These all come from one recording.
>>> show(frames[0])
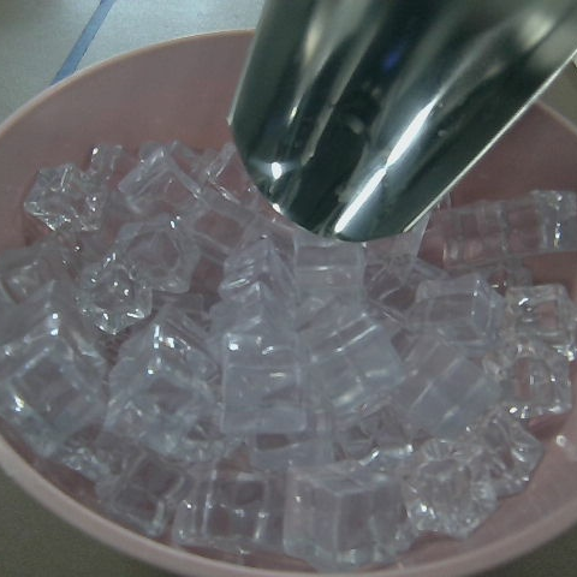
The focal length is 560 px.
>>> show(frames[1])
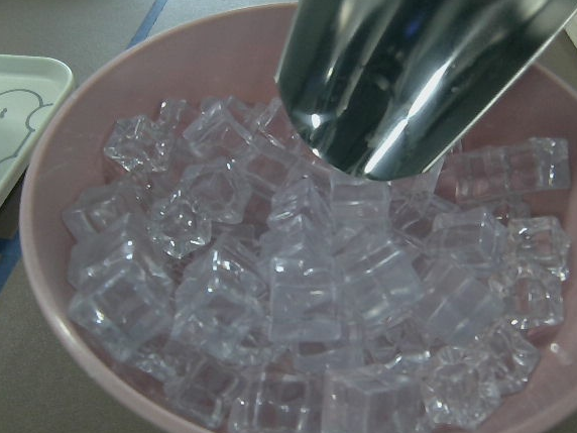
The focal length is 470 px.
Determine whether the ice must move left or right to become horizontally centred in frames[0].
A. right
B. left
B
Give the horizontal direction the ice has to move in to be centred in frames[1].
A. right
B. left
B
